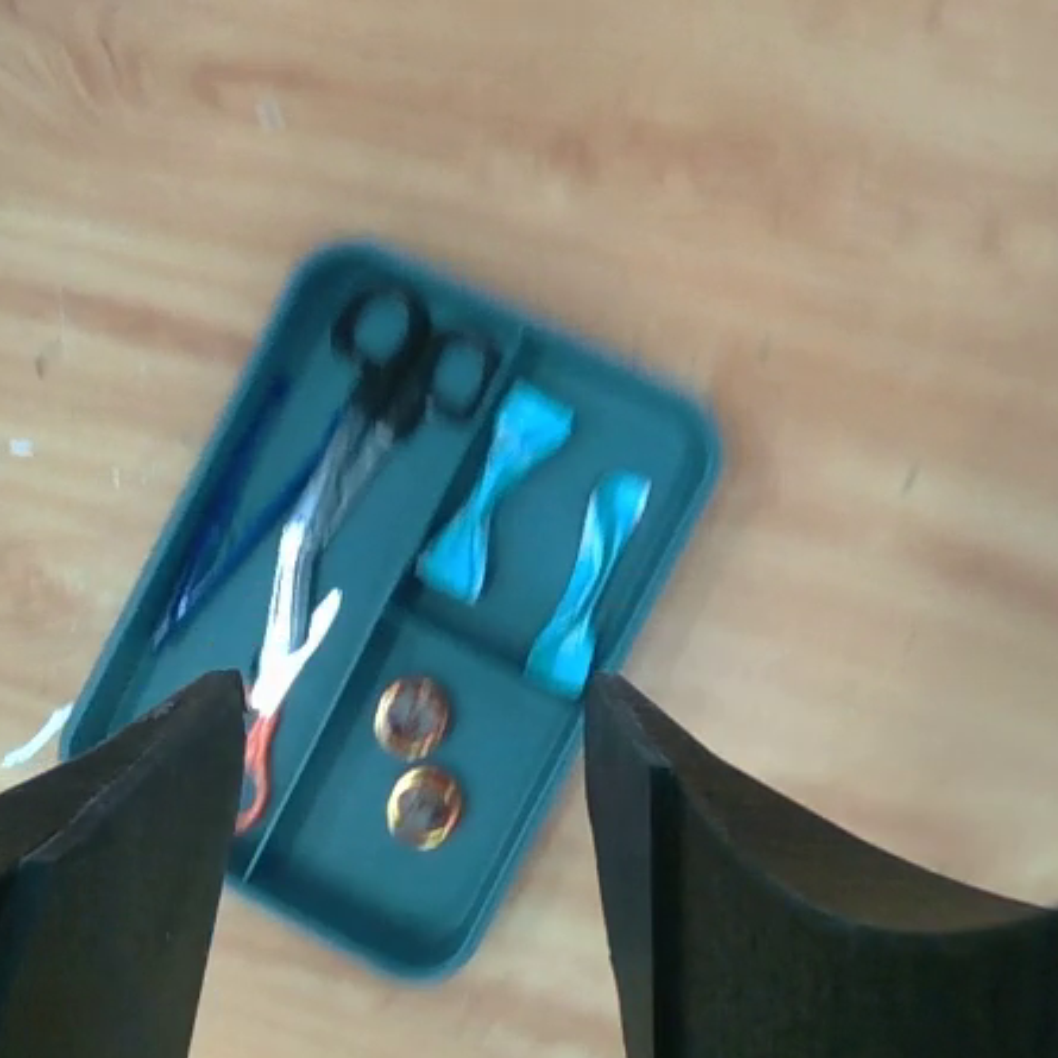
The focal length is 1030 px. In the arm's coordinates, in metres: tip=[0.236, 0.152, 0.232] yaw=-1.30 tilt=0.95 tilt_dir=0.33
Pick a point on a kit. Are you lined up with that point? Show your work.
Kit: at (436, 512)
Going straight down, the gripper lands at: (484, 669)
Gap right in the picture ~ -0.017 m
Gap up in the picture ~ 0.056 m
Picture right, in the arm's axes = (cos(yaw), sin(yaw)) = (cos(-1.30), sin(-1.30)) = (0.267, -0.964)
Picture up, in the arm's axes = (-sin(yaw), cos(yaw)) = (0.964, 0.267)
Move = gap right * picture right + gap up * picture up = -0.017 * (0.267, -0.964) + 0.056 * (0.964, 0.267) = (0.049, 0.031) m
Goal = tip + move = (0.236, 0.152) + (0.049, 0.031) = (0.285, 0.183) m
Length of the move = sqrt(0.049**2 + 0.031**2) = 0.058 m
Lined up (within 0.02 m)? 0.058 >= 0.02, so no
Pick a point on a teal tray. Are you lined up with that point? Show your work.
Teal tray: at (400, 904)
Going straight down, the gripper lands at: (484, 669)
Gap right in the picture ~ -0.030 m
Gap up in the picture ~ -0.082 m
Picture right, in the arm's axes = (cos(yaw), sin(yaw)) = (cos(-1.30), sin(-1.30)) = (0.267, -0.964)
Picture up, in the arm's axes = (-sin(yaw), cos(yaw)) = (0.964, 0.267)
Move = gap right * picture right + gap up * picture up = -0.030 * (0.267, -0.964) + (-0.082) * (0.964, 0.267) = (-0.087, 0.007) m
Goal = tip + move = (0.236, 0.152) + (-0.087, 0.007) = (0.149, 0.159) m
Length of the move = sqrt((-0.087)**2 + 0.007**2) = 0.087 m
Lined up (within 0.02 m)? 0.087 >= 0.02, so no
